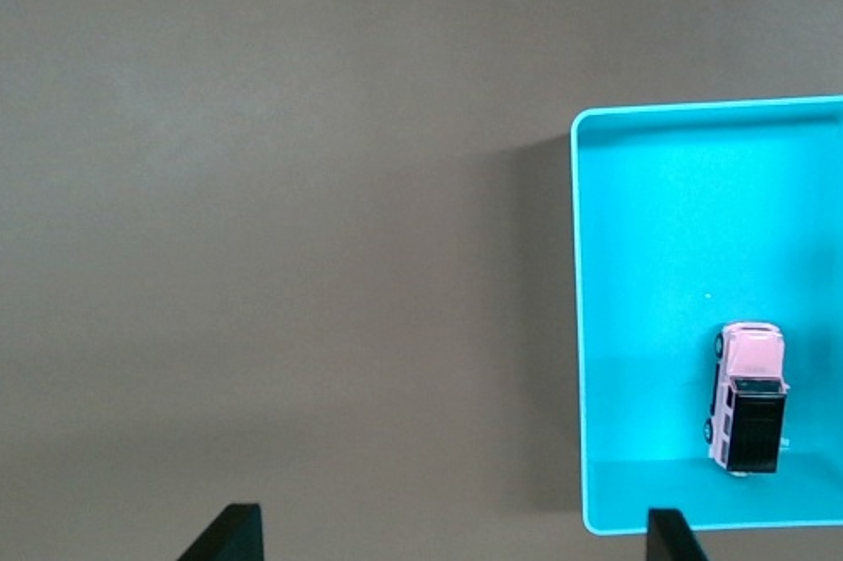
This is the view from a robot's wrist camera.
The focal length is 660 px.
Question: Width across the toy at (742, 430), please. In cm, please. Tell me briefly.
Answer: My estimate is 5.7 centimetres.

Question: Whats the length of the toy at (742, 430)
In cm, please. Tell me briefly.
Answer: 13.0 centimetres.

